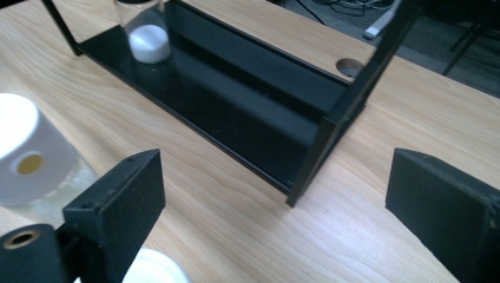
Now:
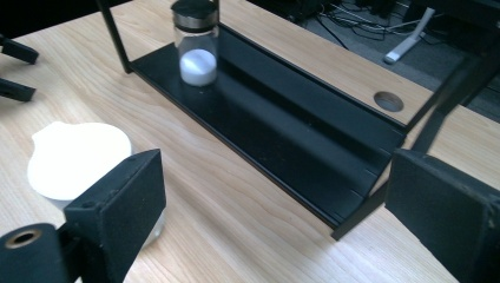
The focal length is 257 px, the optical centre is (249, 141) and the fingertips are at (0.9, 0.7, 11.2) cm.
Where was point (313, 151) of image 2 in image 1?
[268, 121]
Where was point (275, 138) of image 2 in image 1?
[229, 110]
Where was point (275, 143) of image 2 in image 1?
[229, 115]
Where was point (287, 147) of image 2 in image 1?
[241, 119]
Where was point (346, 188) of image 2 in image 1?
[301, 155]
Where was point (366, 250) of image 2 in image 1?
[321, 214]
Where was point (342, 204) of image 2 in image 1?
[297, 171]
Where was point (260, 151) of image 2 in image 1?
[213, 124]
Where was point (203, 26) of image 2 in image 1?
out of view
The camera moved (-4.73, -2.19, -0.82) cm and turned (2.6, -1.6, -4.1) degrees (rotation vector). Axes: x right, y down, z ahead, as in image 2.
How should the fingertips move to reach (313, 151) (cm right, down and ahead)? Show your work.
Same point in image 1: (268, 121)
Lens distortion: small
With the camera's turn undone = (268, 121) rotated by (-2.6, 1.6, 4.1) degrees = (276, 134)
Disparity in x = 276 - 313 = -37 px
Pixels from centre = 276 - 249 = 27 px
Depth = (focal length * move right - pixels from centre * move ahead) / disparity = (257 * (-4.73) - 27 * (-0.82)) / (-37) = (-1215.61 - (-22.14)) / (-37) = -1193.47 / (-37) = 32.3 cm
Right of the camera = (x - centre x) * depth / focal length = (313 - 249) * 32.3 / 257 = 8.0 cm
Down from the camera = (y - centre y) * depth / focal length = (151 - 141) * 32.3 / 257 = 1.3 cm
Offset = (right, down, depth) - fingertips = (8.0, 1.3, 32.3) - (0.9, 0.7, 11.2) = (7.1, 0.6, 21.1) cm
If I closed now, would that point be between the fingertips? no
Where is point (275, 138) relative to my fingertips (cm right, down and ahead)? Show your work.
Same point in image 1: (229, 110)
Lens distortion: small
With the camera's turn undone = (229, 110) rotated by (-2.6, 1.6, 4.1) degrees = (238, 121)
Disparity in x = 238 - 275 = -37 px
Pixels from centre = 238 - 249 = -11 px
Depth = (focal length * move right - pixels from centre * move ahead) / disparity = (257 * (-4.73) - (-11) * (-0.82)) / (-37) = (-1215.61 - 9.02) / (-37) = -1224.63 / (-37) = 33.1 cm
Right of the camera = (x - centre x) * depth / focal length = (275 - 249) * 33.1 / 257 = 3.3 cm
Down from the camera = (y - centre y) * depth / focal length = (138 - 141) * 33.1 / 257 = -0.4 cm
Offset = (right, down, depth) - fingertips = (3.3, -0.4, 33.1) - (0.9, 0.7, 11.2) = (2.4, -1.1, 21.9) cm
If I closed now, would that point be between the fingertips? no
